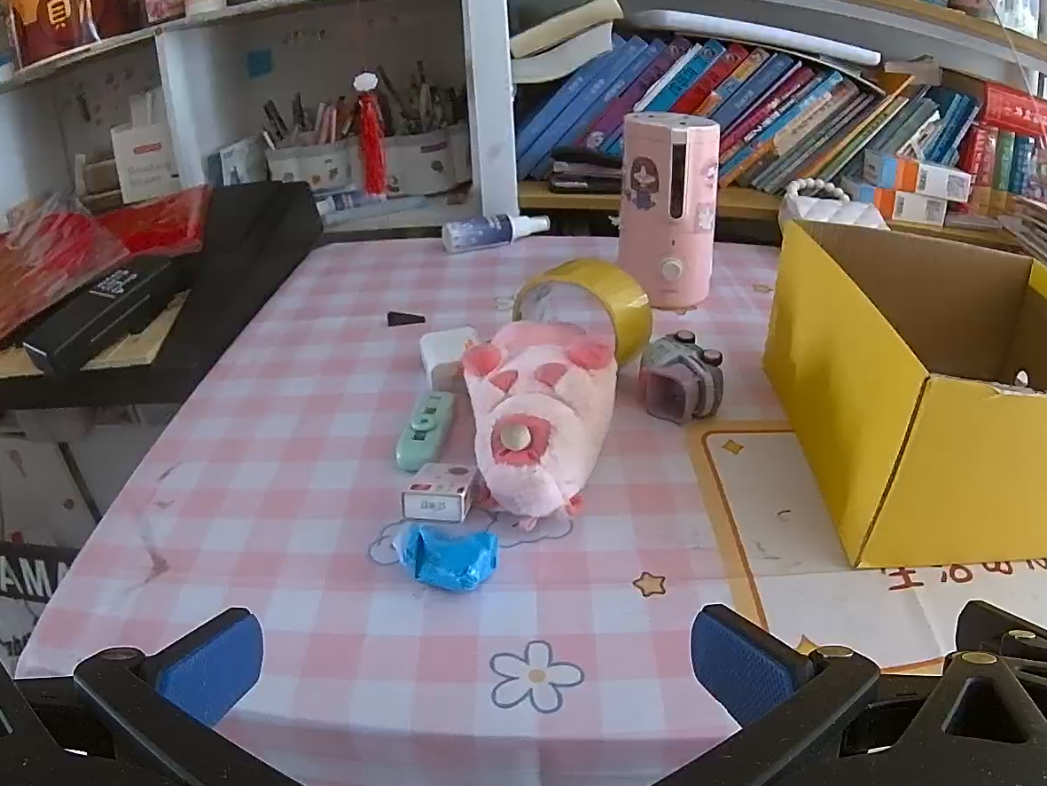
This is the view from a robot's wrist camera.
1. If a tracker's offset is estimated x minus true x (rightward positive), and it put the estimate on the white block at pixel (445,350) when the truth was the keyboard piano, is the offset positive or negative?
Positive.
2. Would the keyboard piano need a longer hook than the pink plush pig to pull it in to the camera?
Yes.
3. After turning the image 90 degrees counterclockwise, is the keyboard piano below or above the yellow tape roll?
Below.
4. If crop_x is updated from the crumpled blue wrapper's center x to the pink humidifier's center x, does the crop move toward the right or left?
Right.
5. Would the left-right distance between the pink humidifier and the white block at pixel (445,350) start shrinking if the pink humidifier rolled toward the right of the picture?
No.
6. Treated as a south-up map, would the crumpled blue wrapper lie to the south of the pink plush pig?
No.
